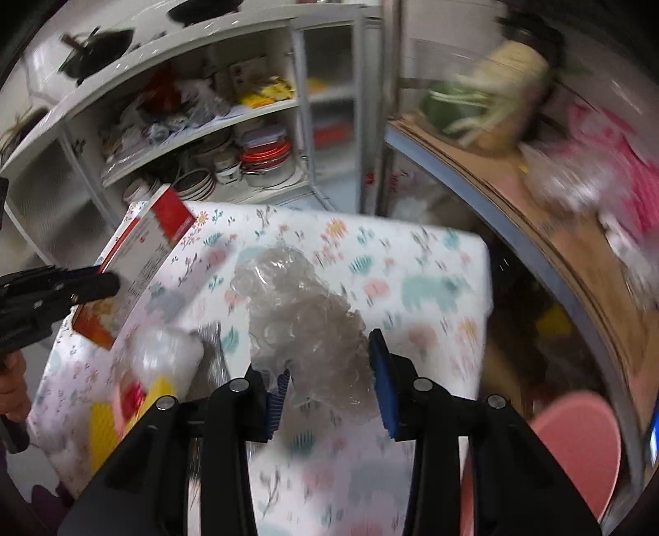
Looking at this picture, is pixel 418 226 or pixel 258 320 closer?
pixel 258 320

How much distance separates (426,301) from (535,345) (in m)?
0.492

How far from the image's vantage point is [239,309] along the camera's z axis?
0.733 ft

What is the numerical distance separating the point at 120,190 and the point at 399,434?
113.1 cm

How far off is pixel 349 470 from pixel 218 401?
0.442 ft

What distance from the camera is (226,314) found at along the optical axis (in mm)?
221

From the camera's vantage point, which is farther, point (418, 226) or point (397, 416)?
point (418, 226)

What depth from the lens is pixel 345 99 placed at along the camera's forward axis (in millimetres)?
484

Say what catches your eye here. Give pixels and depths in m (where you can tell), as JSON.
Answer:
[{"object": "pink round container", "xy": [577, 445]}, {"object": "white plastic bag", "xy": [165, 355], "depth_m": 0.144}, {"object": "yellow scrubber", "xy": [103, 429]}]

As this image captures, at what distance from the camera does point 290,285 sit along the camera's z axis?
106 millimetres

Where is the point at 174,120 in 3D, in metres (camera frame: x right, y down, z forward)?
(-0.587, -0.567, 0.694)

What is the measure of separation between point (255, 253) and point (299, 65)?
2.251 ft

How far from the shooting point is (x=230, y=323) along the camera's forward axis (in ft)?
0.707

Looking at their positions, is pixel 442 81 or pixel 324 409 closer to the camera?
pixel 324 409

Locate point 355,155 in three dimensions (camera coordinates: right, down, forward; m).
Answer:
(0.060, -0.277, 0.558)

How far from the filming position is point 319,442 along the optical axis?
0.156 m

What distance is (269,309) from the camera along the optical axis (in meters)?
0.100

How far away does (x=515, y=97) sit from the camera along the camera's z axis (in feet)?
0.682
